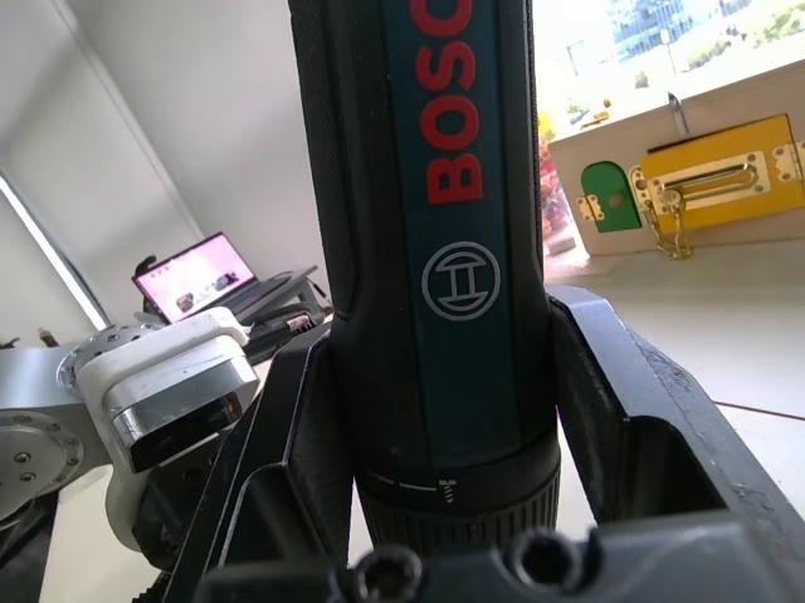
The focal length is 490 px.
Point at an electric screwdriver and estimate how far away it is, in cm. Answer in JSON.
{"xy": [418, 87], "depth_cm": 6.1}
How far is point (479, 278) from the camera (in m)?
0.07
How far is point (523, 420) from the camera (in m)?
0.08
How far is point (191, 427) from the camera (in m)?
0.16
